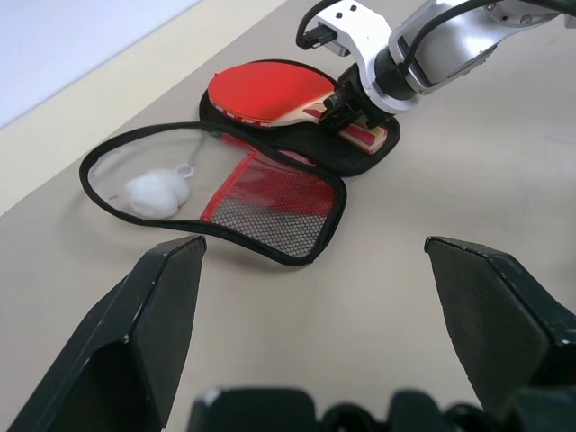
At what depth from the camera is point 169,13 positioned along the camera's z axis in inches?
27.38

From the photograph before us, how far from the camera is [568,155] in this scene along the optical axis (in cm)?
34.0

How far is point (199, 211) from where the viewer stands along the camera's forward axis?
0.357 metres

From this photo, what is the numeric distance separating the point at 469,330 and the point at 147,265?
73 mm

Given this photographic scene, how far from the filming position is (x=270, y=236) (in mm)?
324

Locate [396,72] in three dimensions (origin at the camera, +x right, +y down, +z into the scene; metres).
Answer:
(0.090, -0.121, 0.293)

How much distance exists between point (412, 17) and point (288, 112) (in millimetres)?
177

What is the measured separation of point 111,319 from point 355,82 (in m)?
0.325

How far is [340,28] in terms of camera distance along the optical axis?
0.305 m

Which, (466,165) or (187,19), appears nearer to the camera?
(466,165)

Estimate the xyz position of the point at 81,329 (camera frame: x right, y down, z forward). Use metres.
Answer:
(-0.036, 0.019, 0.061)

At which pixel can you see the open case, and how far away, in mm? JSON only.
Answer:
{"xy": [225, 193], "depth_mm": 360}

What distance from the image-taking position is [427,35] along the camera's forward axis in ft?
0.861

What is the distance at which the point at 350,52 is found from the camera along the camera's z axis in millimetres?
314

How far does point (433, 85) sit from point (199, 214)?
0.794ft

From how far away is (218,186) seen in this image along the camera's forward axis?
377 mm

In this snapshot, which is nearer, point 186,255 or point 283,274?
point 186,255
